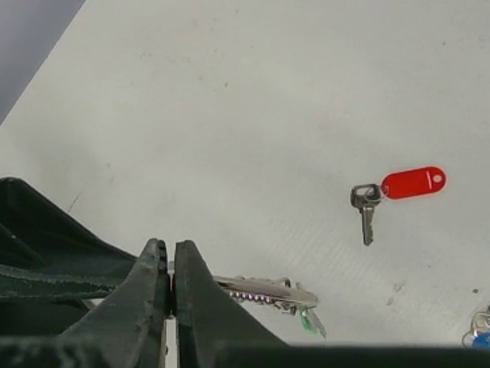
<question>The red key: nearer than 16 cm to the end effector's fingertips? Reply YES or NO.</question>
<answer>NO</answer>
